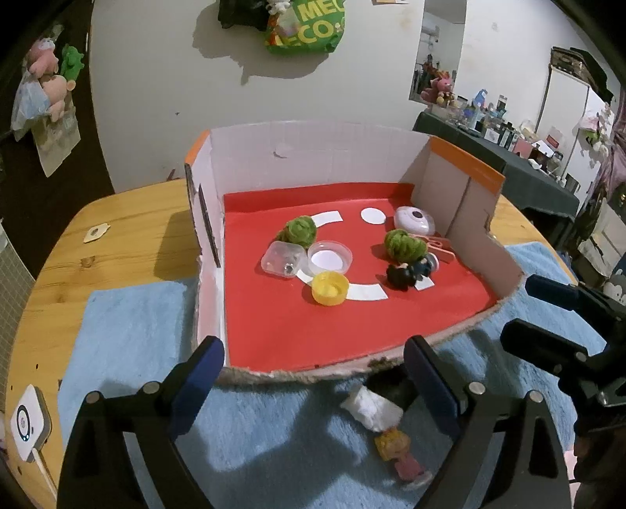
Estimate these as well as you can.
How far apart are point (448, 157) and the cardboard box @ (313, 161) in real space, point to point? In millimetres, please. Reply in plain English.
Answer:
The actual distance between point (448, 157) and the cardboard box @ (313, 161) is close to 169mm.
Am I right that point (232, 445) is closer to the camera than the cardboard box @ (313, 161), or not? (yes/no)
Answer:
yes
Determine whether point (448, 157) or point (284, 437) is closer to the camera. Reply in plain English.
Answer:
In the comparison between point (448, 157) and point (284, 437), the closer to the camera is point (284, 437).
